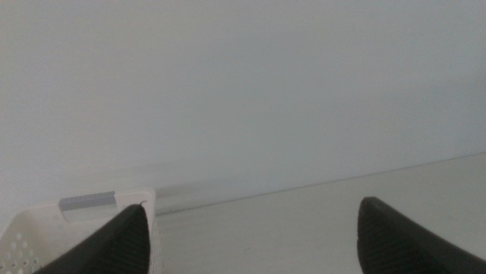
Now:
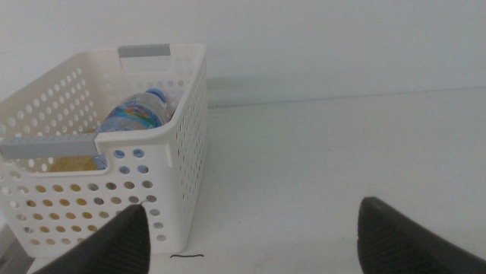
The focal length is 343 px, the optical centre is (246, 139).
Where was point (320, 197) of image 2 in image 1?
out of view
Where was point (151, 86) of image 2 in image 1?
hidden
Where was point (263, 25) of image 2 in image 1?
[209, 140]
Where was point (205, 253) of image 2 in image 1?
out of view
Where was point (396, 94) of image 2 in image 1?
[342, 181]
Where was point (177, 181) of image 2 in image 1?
out of view
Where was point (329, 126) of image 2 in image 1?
[283, 235]
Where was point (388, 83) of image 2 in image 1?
[334, 172]
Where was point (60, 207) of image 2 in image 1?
out of view
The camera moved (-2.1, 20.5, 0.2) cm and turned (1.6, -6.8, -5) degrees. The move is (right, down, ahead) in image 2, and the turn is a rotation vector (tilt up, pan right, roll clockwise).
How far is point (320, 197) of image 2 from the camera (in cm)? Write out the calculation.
Same point in image 1: out of view, so can't triangulate
Depth ≈ 40.6 cm
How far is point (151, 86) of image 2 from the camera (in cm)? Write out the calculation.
Same point in image 1: hidden, so can't triangulate
Depth ≈ 50.5 cm
